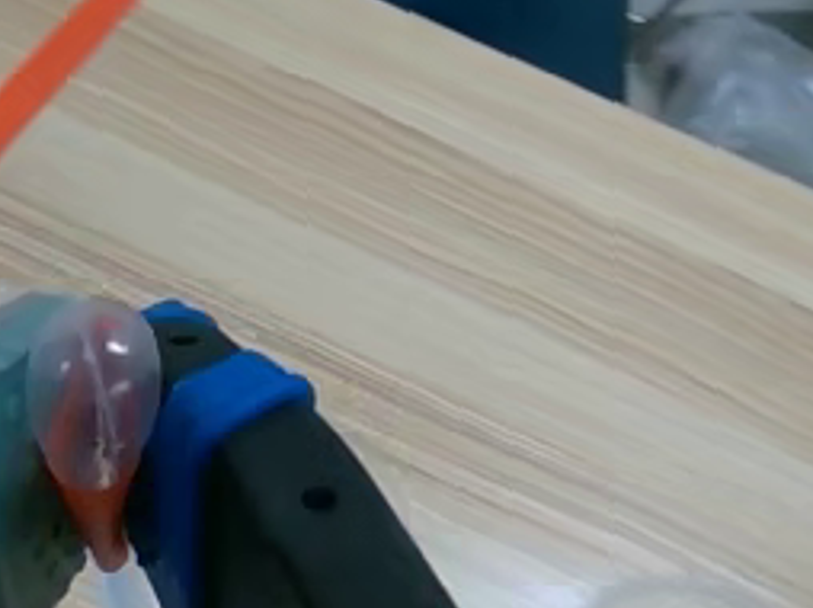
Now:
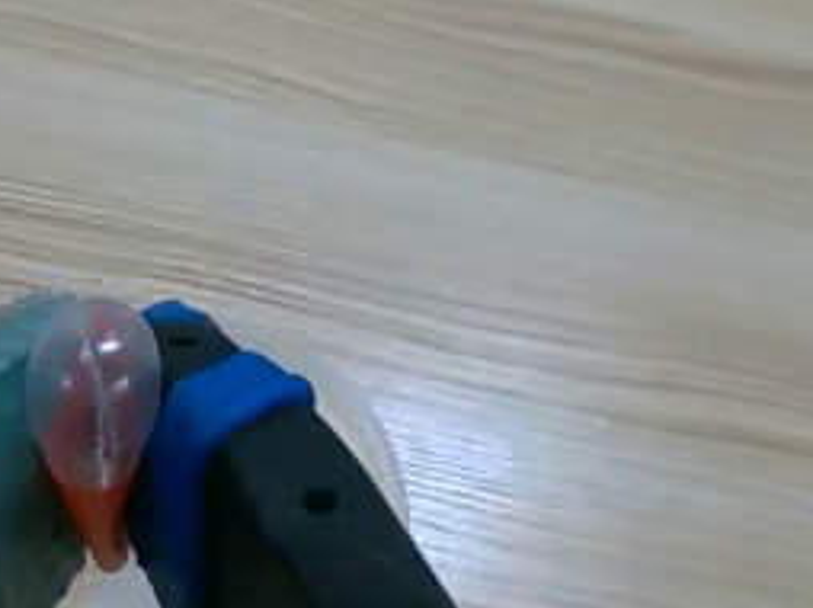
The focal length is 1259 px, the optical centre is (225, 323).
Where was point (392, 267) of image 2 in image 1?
[775, 557]
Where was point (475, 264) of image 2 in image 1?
out of view
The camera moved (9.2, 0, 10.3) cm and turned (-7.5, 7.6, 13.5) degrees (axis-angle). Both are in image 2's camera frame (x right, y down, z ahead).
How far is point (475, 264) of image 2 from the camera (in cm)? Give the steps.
Match in image 1: out of view, so can't triangulate
Estimated depth ≈ 36.2 cm
